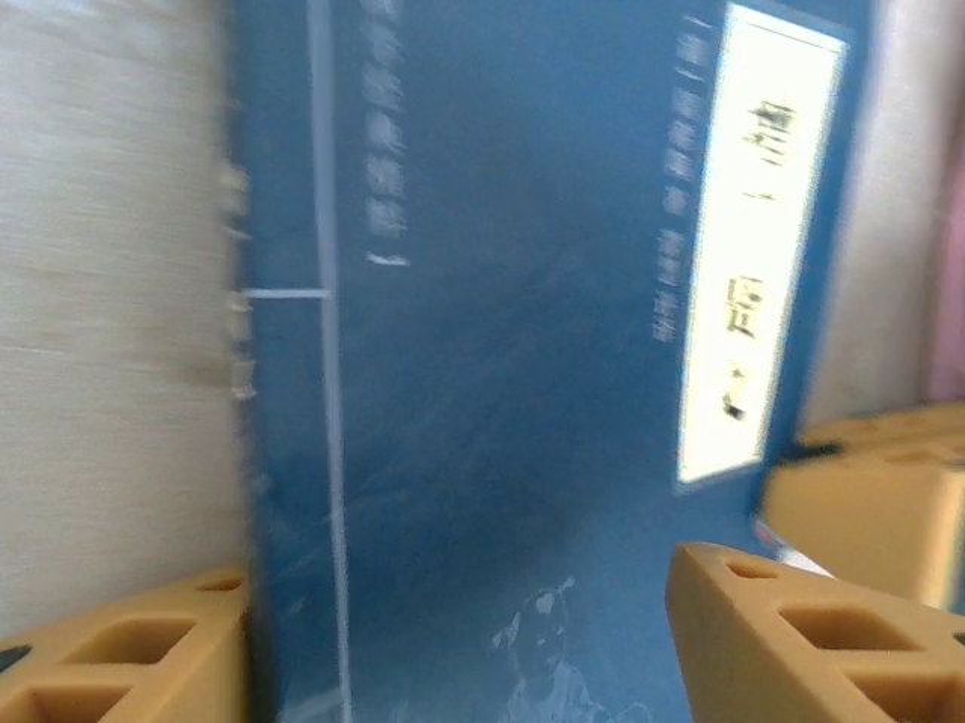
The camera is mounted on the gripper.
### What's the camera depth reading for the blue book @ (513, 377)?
From the look of it, the blue book @ (513, 377) is 92 mm from the camera.

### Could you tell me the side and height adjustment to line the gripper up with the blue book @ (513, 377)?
To line the gripper up with the blue book @ (513, 377), it should move 5 mm right and 29 mm up.

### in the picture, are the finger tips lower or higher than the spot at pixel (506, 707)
In the picture, the finger tips appear higher than the spot at pixel (506, 707).

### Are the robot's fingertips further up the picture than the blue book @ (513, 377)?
No.

